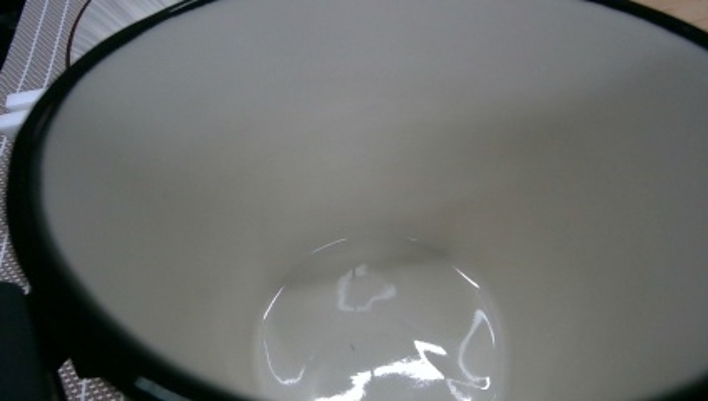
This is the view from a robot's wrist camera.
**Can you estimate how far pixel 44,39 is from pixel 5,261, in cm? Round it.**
15 centimeters

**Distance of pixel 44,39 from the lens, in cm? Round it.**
21 centimeters

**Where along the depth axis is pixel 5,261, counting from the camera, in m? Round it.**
0.15 meters

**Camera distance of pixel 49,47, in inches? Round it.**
8 inches

